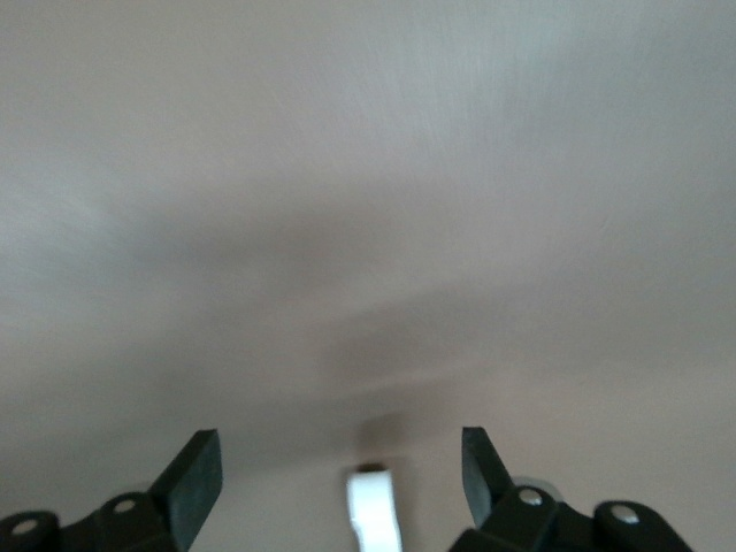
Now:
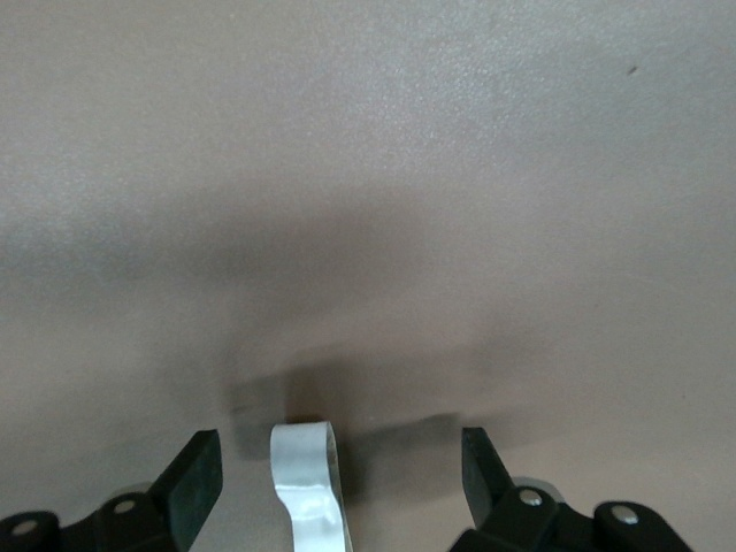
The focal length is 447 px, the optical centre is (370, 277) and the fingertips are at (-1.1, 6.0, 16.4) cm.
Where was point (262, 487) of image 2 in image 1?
[338, 522]
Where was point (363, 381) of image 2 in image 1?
[413, 430]
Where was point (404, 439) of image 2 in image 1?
[443, 478]
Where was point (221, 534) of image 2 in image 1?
out of view
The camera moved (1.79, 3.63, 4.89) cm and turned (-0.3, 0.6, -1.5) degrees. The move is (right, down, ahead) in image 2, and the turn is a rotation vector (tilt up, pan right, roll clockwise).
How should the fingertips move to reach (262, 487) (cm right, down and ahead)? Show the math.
Match in image 1: (338, 522)
Lens distortion: small
Without the rotation = (338, 522) rotated by (0.3, -0.6, 1.5) degrees = (327, 518)
Parallax in x = 327 - 262 = 65 px
Pixels from centre = 327 - 370 = -43 px
Depth = (focal length * move right - pixels from centre * move ahead) / parallax = (447 * 1.79 - (-43) * 4.89) / 65 = (800.13 - (-210.27)) / 65 = 1010.4 / 65 = 15.5 cm
Right of the camera = (x - centre x) * depth / focal length = (262 - 370) * 15.5 / 447 = -3.7 cm
Down from the camera = (y - centre y) * depth / focal length = (487 - 277) * 15.5 / 447 = 7.3 cm
From the fingertips = (right, down, depth) - fingertips = (-3.7, 7.3, 15.5) - (-1.1, 6.0, 16.4) = (-2.6, 1.3, -0.9) cm
Between the fingers? maybe
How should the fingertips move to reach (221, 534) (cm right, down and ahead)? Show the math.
Match in image 1: out of view, so can't triangulate
Depth by eye: about 16.4 cm
Right of the camera: about -5.6 cm
Down from the camera: about 9.5 cm
From the fingertips = (right, down, depth) - fingertips = (-5.6, 9.5, 16.4) - (-1.1, 6.0, 16.4) = (-4.5, 3.5, 0.0) cm
Between the fingers? no
